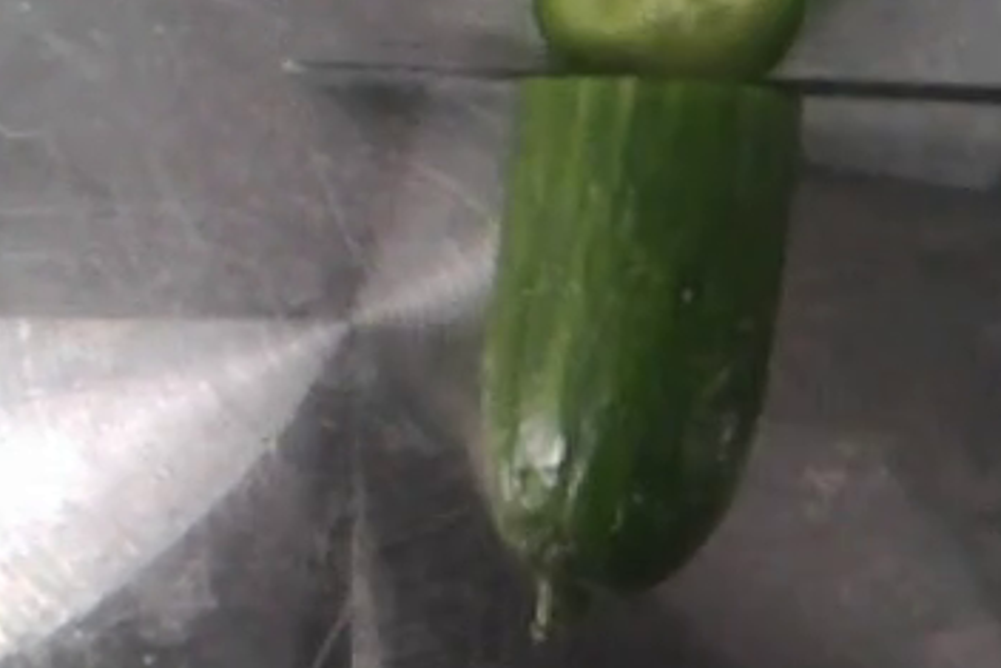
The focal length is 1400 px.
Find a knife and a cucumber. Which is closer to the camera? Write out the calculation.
Knife: pixel (334, 72), depth ≈ 13.4 cm
Cucumber: pixel (649, 186), depth ≈ 10.6 cm
Comparison: 10.6 < 13.4
Closer to the camera: cucumber
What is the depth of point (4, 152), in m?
0.132
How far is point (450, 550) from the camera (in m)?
0.137
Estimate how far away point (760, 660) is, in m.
0.139
